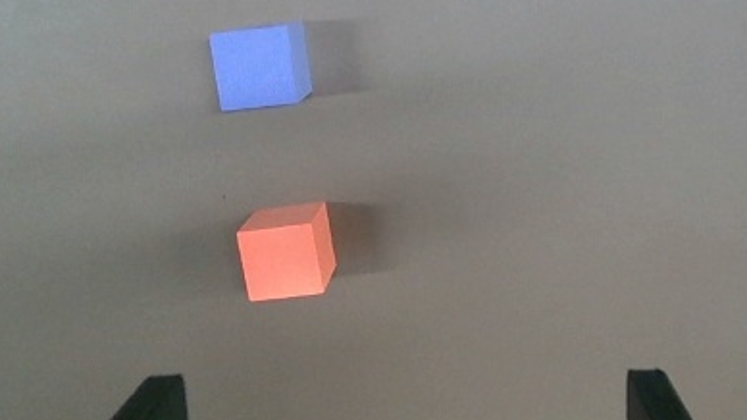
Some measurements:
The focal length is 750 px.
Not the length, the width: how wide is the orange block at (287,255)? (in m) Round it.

0.07 m

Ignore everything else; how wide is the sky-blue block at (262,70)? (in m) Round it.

0.07 m

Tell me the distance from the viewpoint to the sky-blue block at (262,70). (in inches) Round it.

22 in

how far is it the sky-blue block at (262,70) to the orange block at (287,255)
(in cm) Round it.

15 cm

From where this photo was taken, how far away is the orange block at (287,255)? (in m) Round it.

0.60 m

